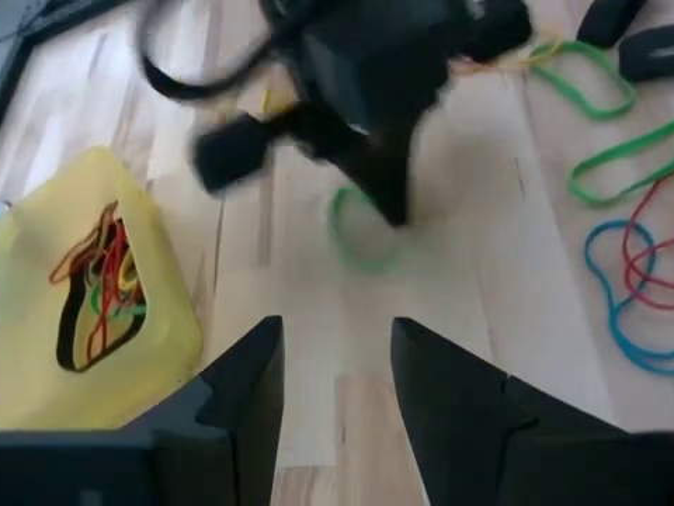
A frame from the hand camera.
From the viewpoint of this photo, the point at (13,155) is 509 millimetres away.
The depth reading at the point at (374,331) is 269 millimetres.
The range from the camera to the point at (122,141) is 443 millimetres.
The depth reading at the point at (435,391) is 80 millimetres.
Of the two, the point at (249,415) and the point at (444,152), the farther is the point at (444,152).
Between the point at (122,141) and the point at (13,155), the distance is 182 millimetres.
